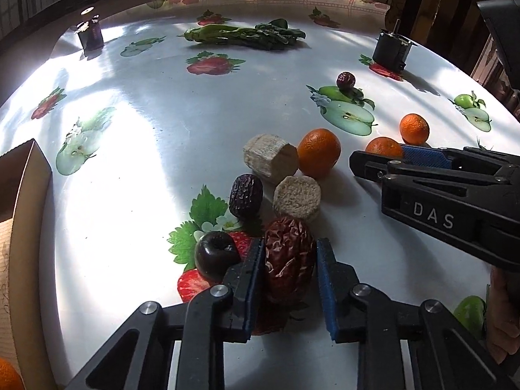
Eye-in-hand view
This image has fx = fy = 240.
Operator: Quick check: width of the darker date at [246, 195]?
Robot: 19 millimeters
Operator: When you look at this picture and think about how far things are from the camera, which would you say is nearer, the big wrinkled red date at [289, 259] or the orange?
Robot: the big wrinkled red date
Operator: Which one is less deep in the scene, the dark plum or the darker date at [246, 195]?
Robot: the dark plum
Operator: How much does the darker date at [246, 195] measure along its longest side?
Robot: 28 millimeters
